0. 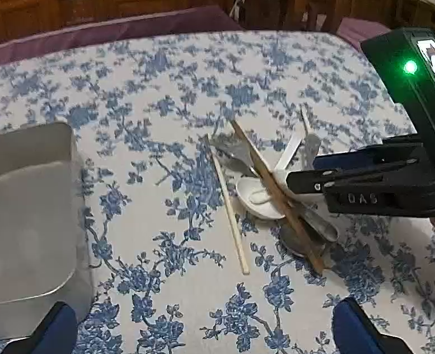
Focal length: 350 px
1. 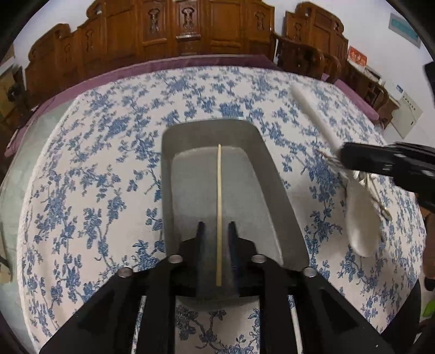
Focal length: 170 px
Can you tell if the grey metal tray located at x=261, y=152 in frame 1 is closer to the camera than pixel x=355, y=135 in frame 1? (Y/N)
Y
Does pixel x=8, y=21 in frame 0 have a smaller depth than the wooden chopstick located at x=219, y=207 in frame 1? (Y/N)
N
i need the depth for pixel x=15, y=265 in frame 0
26.0 centimetres
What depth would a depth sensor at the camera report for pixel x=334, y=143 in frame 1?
9.7 centimetres
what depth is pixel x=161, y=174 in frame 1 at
16.9 centimetres
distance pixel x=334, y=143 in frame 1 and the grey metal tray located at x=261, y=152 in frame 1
11.3 centimetres
